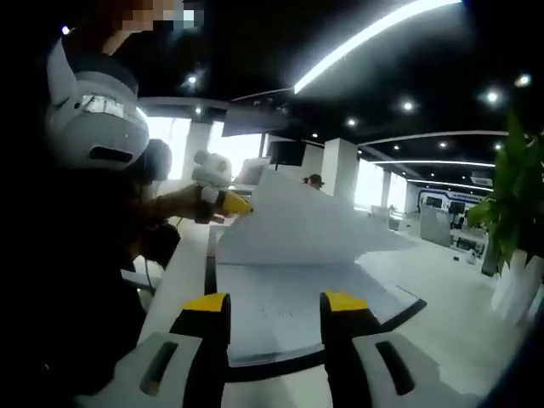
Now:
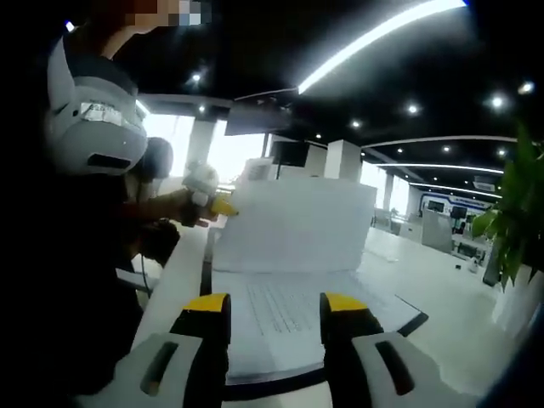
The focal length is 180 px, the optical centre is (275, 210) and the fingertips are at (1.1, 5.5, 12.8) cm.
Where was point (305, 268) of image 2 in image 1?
[307, 260]
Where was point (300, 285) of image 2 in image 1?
[303, 275]
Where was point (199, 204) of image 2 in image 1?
[208, 201]
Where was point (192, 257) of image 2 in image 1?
[194, 257]
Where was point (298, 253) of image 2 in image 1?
[300, 246]
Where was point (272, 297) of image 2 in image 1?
[275, 286]
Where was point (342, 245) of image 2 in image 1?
[341, 238]
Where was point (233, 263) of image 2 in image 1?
[237, 257]
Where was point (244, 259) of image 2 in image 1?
[248, 253]
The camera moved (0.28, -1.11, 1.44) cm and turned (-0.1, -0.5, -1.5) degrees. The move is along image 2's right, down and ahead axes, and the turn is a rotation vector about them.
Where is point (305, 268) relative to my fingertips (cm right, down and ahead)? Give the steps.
Same point in image 1: (307, 260)
Lens distortion: small
Without the rotation = (307, 260) rotated by (0.1, 0.5, 1.5) degrees = (307, 261)
Shift in y = 261 - 268 = -7 px, too small to triangulate
Depth ~ 32.0 cm
Right of the camera ~ 5.7 cm
Down from the camera ~ 10.8 cm
From the fingertips = (right, down, depth) - fingertips = (5.7, 10.8, 32.0) - (1.1, 5.5, 12.8) = (4.6, 5.3, 19.2) cm
Between the fingers? no
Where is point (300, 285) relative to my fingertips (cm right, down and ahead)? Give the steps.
Same point in image 1: (303, 275)
Lens distortion: too large to triangulate
Depth ~ 27.1 cm
Right of the camera ~ 4.1 cm
Down from the camera ~ 12.1 cm
From the fingertips = (right, down, depth) - fingertips = (4.1, 12.1, 27.1) - (1.1, 5.5, 12.8) = (3.0, 6.6, 14.3) cm
Between the fingers? no
